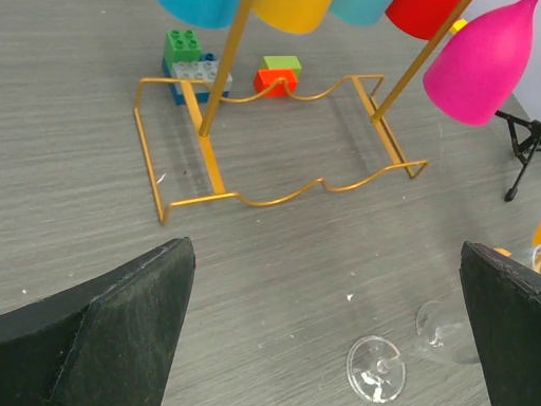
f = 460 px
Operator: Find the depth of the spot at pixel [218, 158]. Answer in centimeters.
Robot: I'd say 54.5 centimeters.
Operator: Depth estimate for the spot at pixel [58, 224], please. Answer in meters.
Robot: I'd say 0.457 meters.
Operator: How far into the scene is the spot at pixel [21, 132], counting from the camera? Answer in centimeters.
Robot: Maybe 49.3 centimeters.
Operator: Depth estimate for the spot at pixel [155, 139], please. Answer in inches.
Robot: I'd say 21.1 inches.
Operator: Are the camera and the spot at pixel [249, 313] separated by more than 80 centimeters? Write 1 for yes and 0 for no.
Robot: 0
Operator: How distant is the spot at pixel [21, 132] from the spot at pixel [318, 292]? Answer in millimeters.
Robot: Around 344 millimeters, point to point.
